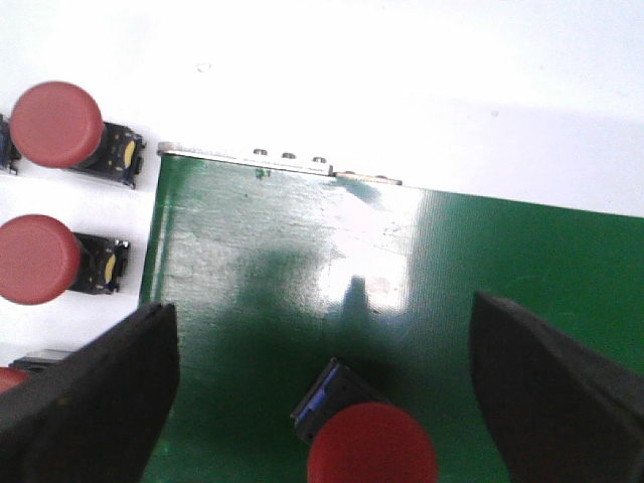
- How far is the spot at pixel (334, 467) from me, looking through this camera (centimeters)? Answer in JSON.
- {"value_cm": 14.3}
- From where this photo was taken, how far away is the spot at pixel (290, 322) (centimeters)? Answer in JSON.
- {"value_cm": 21.9}
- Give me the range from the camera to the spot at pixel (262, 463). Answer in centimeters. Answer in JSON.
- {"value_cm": 21.2}
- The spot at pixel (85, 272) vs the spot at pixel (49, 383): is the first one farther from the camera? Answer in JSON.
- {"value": true}
